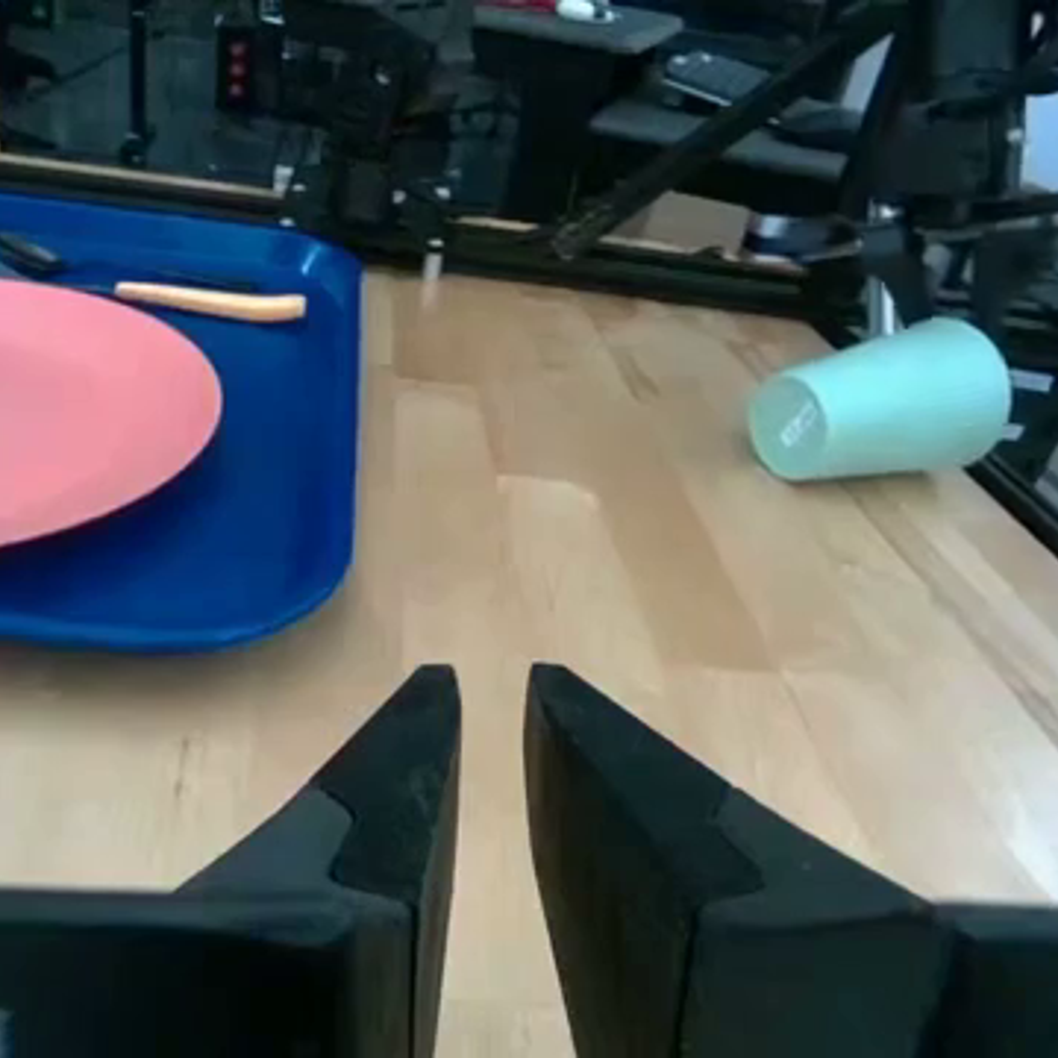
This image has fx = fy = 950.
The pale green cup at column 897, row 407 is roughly 6.9 centimetres across.
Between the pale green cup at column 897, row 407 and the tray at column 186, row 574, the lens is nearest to the tray.
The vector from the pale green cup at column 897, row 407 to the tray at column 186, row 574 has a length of 36.1 centimetres.
